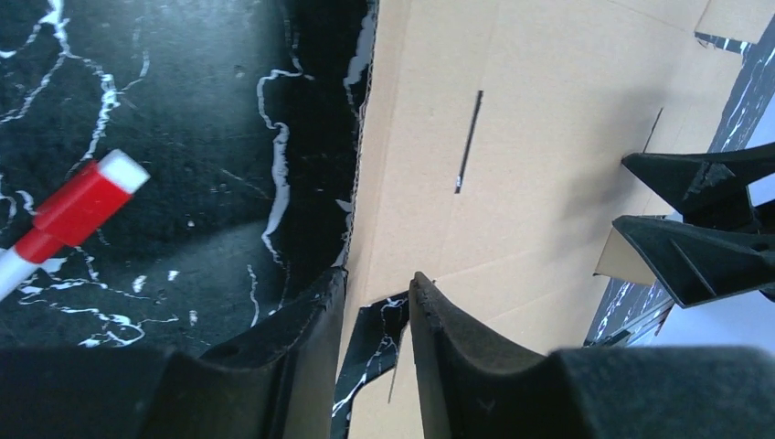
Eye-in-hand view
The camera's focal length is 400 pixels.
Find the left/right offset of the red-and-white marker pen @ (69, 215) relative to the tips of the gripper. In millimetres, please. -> Left by 91 mm
